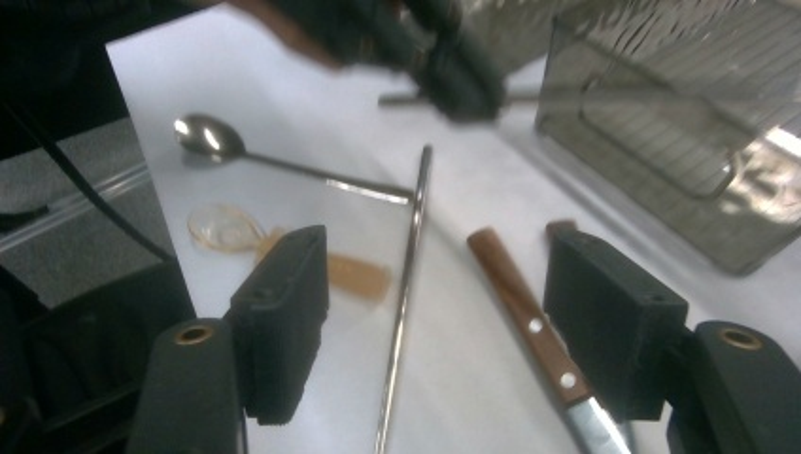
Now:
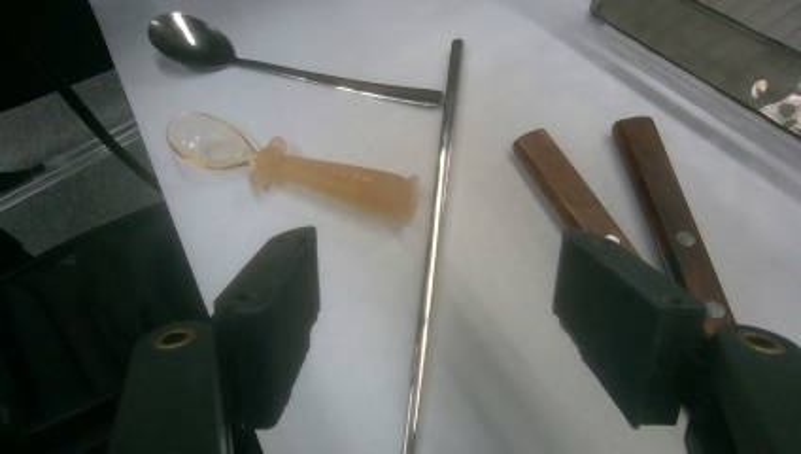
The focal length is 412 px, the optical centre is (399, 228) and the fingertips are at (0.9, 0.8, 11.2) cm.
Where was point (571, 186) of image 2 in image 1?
[510, 273]
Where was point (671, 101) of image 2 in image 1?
[595, 204]
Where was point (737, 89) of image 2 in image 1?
[644, 197]
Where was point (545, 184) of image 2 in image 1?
[489, 273]
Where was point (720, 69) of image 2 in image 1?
[631, 179]
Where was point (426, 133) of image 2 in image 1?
[397, 226]
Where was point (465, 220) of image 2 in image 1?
[426, 300]
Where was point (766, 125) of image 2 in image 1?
[663, 228]
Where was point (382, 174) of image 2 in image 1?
[361, 261]
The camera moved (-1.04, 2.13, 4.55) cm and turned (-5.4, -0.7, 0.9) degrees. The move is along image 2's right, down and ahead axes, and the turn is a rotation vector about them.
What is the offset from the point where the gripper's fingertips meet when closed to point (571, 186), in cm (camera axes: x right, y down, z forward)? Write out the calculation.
Match in image 1: (510, 273)
Lens distortion: small
Corrected for the turn = (510, 273) rotated by (5.4, 0.7, -0.9) degrees = (515, 232)
Parallax in x = 515 - 571 = -56 px
Pixels from centre = 515 - 399 = 116 px
Depth = (focal length × move right - pixels from centre × move ahead) / parallax = (412 × (-1.04) - 116 × 4.55) / (-56) = (-428.48 - 527.8) / (-56) = -956.28 / (-56) = 17.1 cm
Right of the camera = (x - centre x) × depth / focal length = (571 - 399) × 17.1 / 412 = 7.1 cm
Down from the camera = (y - centre y) × depth / focal length = (186 - 228) × 17.1 / 412 = -1.7 cm
Offset = (right, down, depth) - fingertips = (7.1, -1.7, 17.1) - (0.9, 0.8, 11.2) = (6.2, -2.5, 5.9) cm
Between the fingers? no
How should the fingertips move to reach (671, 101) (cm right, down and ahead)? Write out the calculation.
Match in image 1: (595, 204)
Lens distortion: small
Corrected for the turn = (595, 204) rotated by (5.4, 0.7, -0.9) degrees = (603, 161)
Parallax in x = 603 - 671 = -68 px
Pixels from centre = 603 - 399 = 204 px
Depth = (focal length × move right - pixels from centre × move ahead) / parallax = (412 × (-1.04) - 204 × 4.55) / (-68) = (-428.48 - 928.2) / (-68) = -1356.68 / (-68) = 20.0 cm
Right of the camera ≈ 13.4 cm
Down from the camera ≈ -6.3 cm
Offset = (right, down, depth) - fingertips = (13.4, -6.3, 20.0) - (0.9, 0.8, 11.2) = (12.5, -7.1, 8.8) cm
Between the fingers? no
